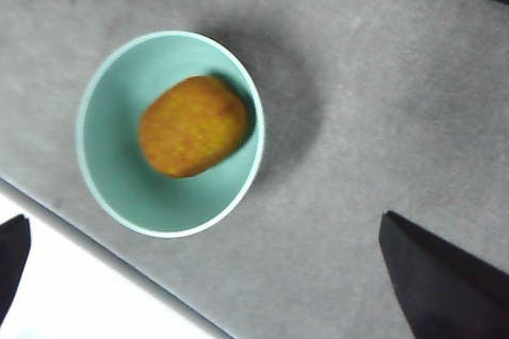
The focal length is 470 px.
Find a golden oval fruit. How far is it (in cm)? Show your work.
Location: (193, 126)
Opposite edges: (146, 157), (238, 96)
Span in the image = √((238 - 146)² + (157 - 96)²) = 110 px
Real span ≈ 6.8 cm
Distance from the camera = focal length · real span / span in the image = 470 · 6.8 / 110 = 29.1 cm
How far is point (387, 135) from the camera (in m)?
0.282
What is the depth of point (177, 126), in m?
0.281
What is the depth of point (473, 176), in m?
0.264
